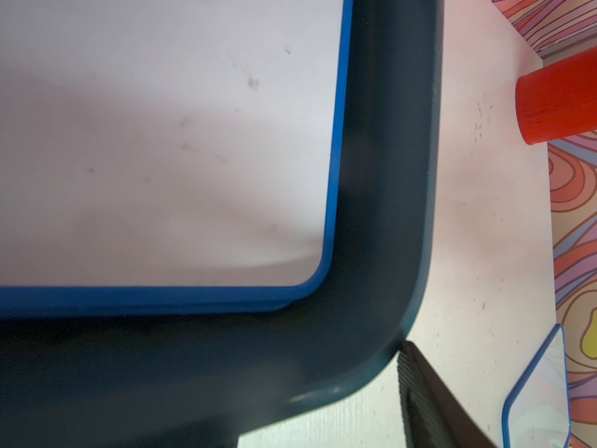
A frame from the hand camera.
> Relative to the spot at pixel [438, 299], how far back does the spot at pixel [578, 125] sit (m)?
0.096
> Relative to the spot at pixel [222, 24], how far back does the spot at pixel [573, 169] sit (m)?
0.352
> Relative to the spot at pixel [109, 195], how far back does the spot at pixel [480, 394] sit (m)?
0.173
> Give me the range from the camera to the spot at pixel [125, 204]. Use m.
0.105
> How far apart, point to point, are the spot at pixel [573, 169] and the spot at pixel [125, 204] (m)?
0.724
> Distance between the spot at pixel [438, 299] and the spot at pixel [480, 394] please
Use m.
0.141
